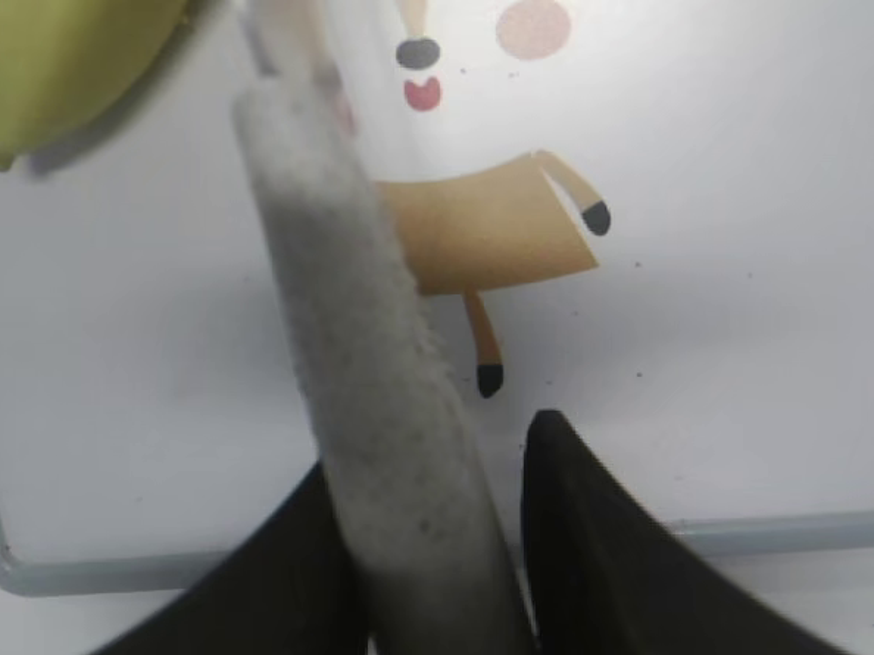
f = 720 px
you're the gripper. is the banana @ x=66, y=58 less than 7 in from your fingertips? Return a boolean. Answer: True
